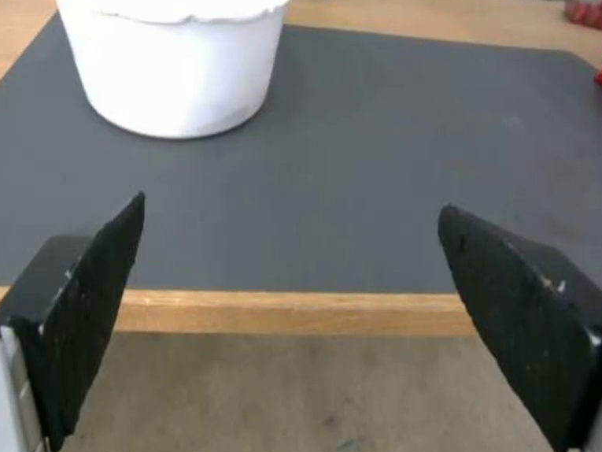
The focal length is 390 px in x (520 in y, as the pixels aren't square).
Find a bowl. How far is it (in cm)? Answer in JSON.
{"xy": [171, 35], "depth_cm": 28.1}
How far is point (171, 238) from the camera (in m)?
0.268
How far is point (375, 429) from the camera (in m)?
0.975
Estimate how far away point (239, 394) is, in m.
0.999
